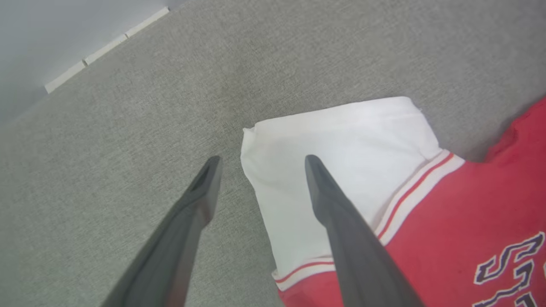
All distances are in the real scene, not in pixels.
The distance from pixel [470, 194] to pixel [271, 90] is 18.5 cm.
In the real scene, pixel [349, 21] and pixel [366, 250] are separated by 17.9 cm, point to point.
Between pixel [443, 296] and pixel [125, 120], the distance is 30.6 cm.
